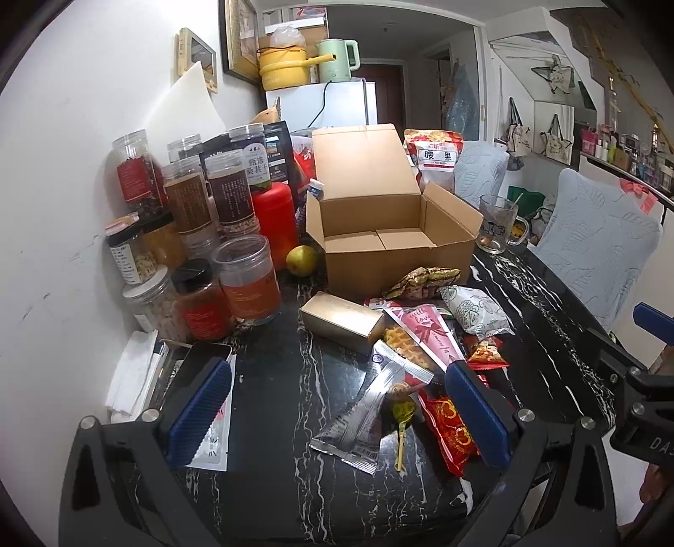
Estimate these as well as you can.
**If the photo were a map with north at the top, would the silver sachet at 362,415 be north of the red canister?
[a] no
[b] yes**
[a] no

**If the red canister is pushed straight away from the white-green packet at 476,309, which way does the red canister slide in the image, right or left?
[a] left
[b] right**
[a] left

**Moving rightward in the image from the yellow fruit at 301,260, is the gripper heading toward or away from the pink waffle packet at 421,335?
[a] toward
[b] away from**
[a] toward

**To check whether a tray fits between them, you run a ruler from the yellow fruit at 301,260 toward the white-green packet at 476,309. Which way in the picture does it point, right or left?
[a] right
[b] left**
[a] right

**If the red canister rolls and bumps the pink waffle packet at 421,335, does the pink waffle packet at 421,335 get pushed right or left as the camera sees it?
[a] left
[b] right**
[b] right

